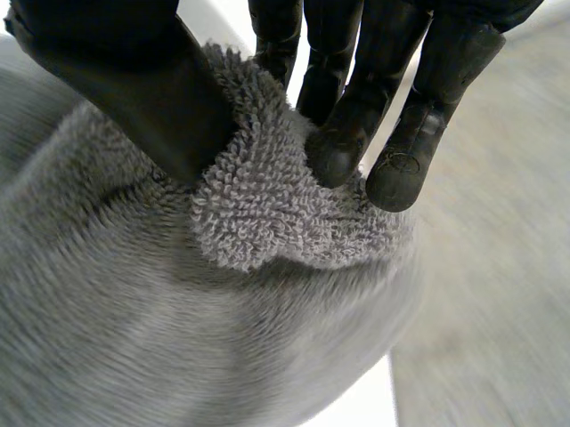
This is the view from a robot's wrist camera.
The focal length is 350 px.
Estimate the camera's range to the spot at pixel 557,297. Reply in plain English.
Around 0.52 metres.
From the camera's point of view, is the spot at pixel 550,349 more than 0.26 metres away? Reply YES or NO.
YES
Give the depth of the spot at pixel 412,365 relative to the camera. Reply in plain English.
Depth: 0.59 metres.
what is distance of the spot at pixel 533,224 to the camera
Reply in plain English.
Around 0.57 metres.
